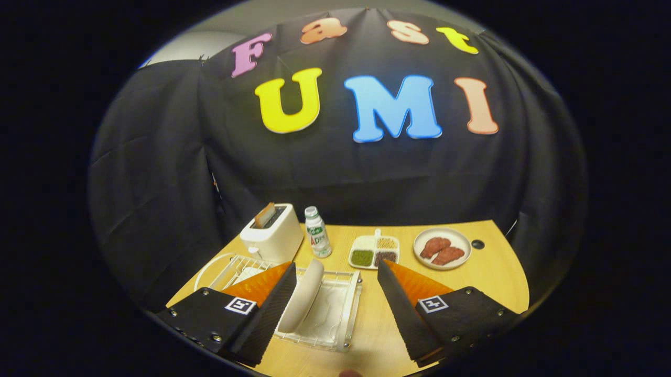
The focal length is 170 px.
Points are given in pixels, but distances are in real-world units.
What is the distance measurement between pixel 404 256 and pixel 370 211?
0.987 feet

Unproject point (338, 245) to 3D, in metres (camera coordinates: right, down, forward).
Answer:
(-0.006, 0.206, 0.588)

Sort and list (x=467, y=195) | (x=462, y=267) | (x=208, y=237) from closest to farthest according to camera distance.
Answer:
(x=462, y=267), (x=467, y=195), (x=208, y=237)

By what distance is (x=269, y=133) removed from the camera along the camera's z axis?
2.157 feet

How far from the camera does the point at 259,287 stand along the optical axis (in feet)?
0.300

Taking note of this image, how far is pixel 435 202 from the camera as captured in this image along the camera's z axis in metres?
0.675

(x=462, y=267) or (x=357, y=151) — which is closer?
(x=462, y=267)

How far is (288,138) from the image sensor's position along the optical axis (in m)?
0.658

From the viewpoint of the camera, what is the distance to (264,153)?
2.293 feet

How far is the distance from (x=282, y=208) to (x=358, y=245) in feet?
0.979

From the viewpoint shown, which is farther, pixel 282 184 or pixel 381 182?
pixel 282 184

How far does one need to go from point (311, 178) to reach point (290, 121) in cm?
29.2

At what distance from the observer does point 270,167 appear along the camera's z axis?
72.5 cm

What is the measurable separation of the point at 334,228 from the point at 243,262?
397mm

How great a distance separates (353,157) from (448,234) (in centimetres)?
49.9

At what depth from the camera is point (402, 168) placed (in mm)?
641

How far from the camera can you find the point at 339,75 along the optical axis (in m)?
0.511

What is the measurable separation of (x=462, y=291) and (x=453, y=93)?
2.524 feet

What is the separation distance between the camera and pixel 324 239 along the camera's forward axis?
503 millimetres

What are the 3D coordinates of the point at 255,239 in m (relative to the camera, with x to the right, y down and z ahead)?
(-0.225, 0.134, 0.402)

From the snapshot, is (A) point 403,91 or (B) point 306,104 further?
(B) point 306,104

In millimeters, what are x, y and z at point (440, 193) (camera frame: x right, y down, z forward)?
(433, -10, 652)

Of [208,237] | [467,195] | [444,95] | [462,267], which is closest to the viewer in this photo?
[462,267]
